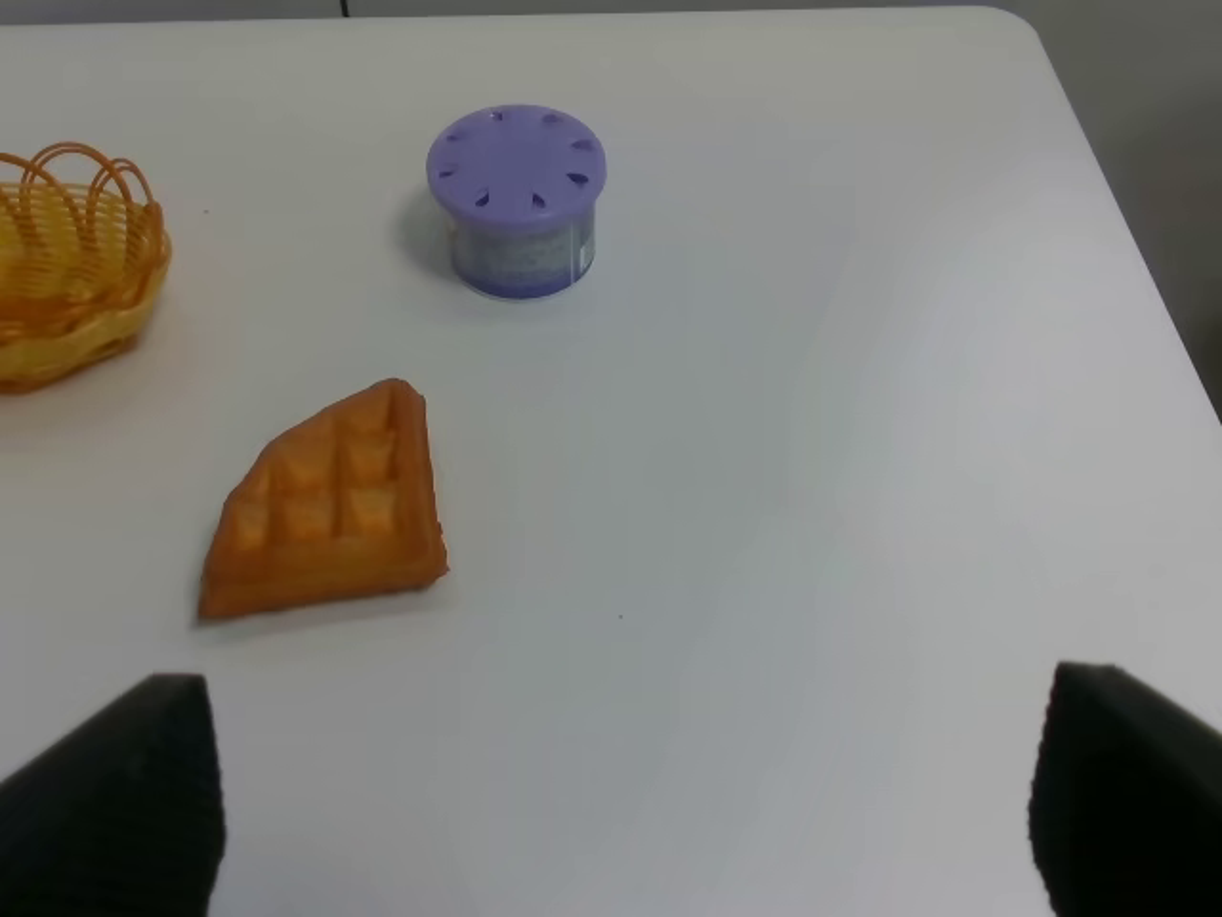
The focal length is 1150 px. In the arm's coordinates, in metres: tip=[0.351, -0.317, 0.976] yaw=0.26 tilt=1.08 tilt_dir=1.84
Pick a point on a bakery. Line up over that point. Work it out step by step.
Bakery: at (327, 507)
Where the gripper would land: below the image
Gap right in the image ≈ -0.108 m
Gap up in the image ≈ 0.196 m
Image right, in the arm's axes = (cos(yaw), sin(yaw)) = (cos(0.26), sin(0.26)) = (0.966, 0.257)
Image up, in the arm's axes = (-sin(yaw), cos(yaw)) = (-0.257, 0.966)
Move = gap right × image right + gap up × image up = -0.108 × (0.966, 0.257) + 0.196 × (-0.257, 0.966) = (-0.155, 0.162) m
New position = tip + move = (0.351, -0.317) + (-0.155, 0.162) = (0.196, -0.155) m
Distance to move = √((-0.155)² + 0.162²) = 0.224 m
Lined up already (within 0.02 m)? 0.224 ≥ 0.02, so no
